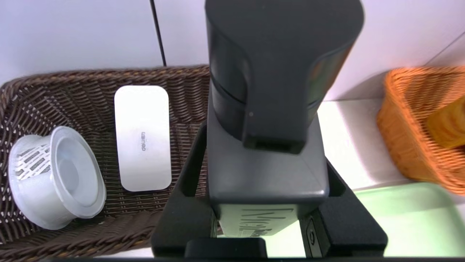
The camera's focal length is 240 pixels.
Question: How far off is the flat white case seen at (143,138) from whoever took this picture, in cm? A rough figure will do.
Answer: Somewhere near 28 cm.

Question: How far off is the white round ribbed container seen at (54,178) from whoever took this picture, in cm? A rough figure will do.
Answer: Somewhere near 22 cm.

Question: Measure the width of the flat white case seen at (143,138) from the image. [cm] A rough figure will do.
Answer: 6 cm

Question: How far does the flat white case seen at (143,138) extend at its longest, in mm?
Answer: around 131 mm

